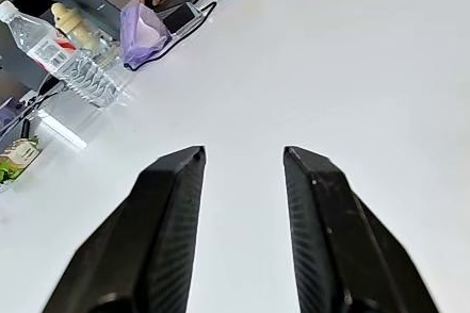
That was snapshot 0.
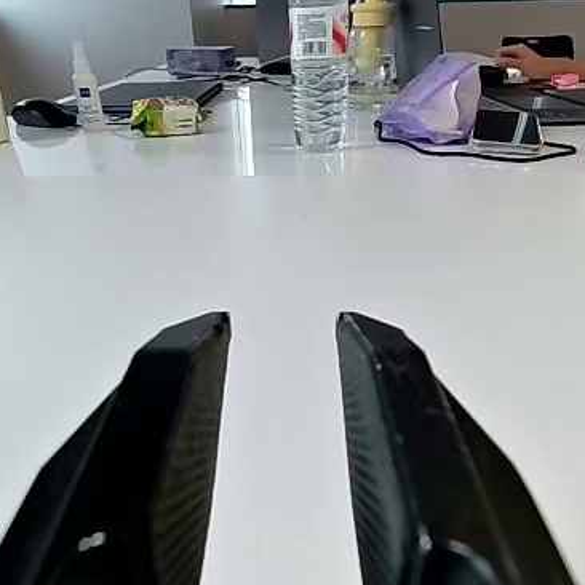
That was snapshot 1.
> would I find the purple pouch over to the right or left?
right
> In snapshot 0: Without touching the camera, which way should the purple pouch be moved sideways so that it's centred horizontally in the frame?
right
